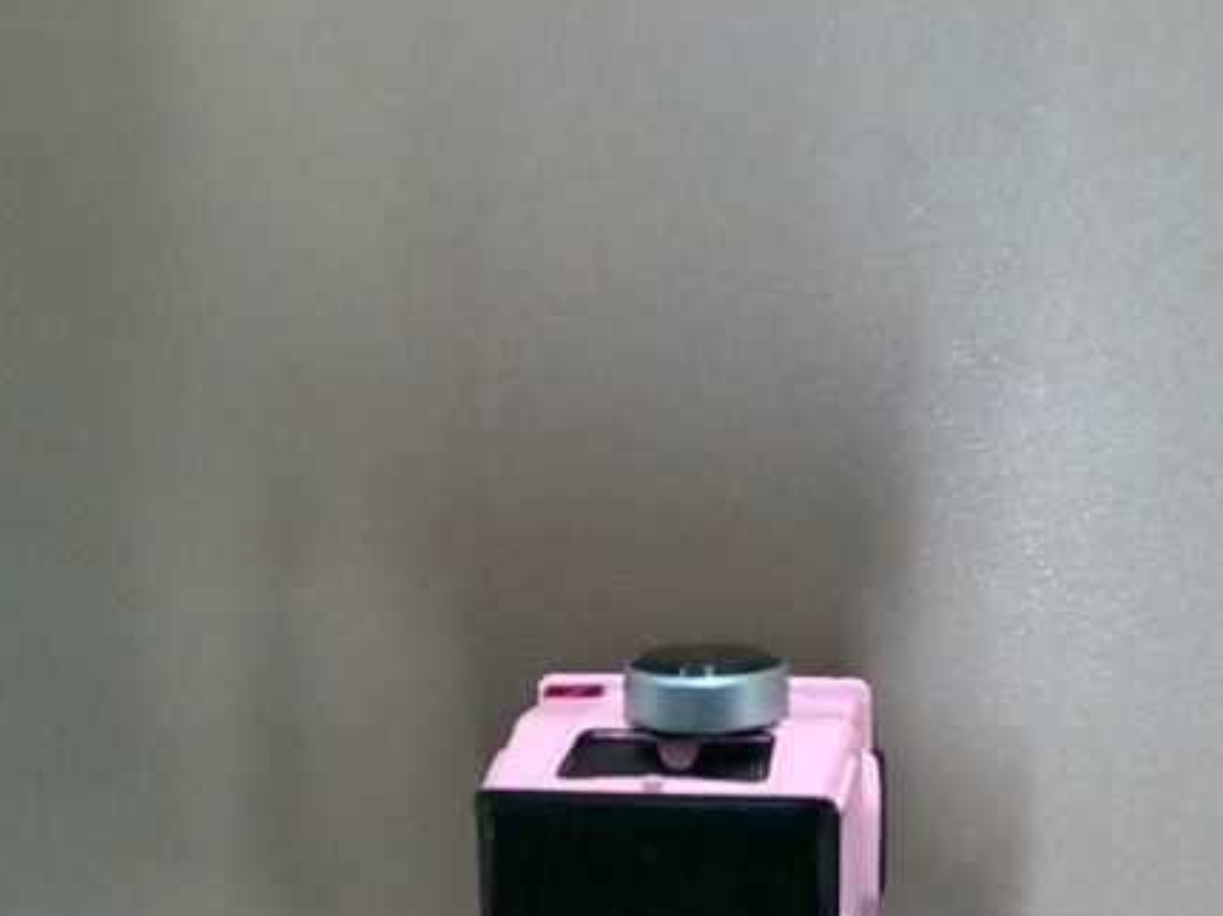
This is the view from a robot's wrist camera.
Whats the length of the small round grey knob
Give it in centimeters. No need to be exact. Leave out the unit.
2

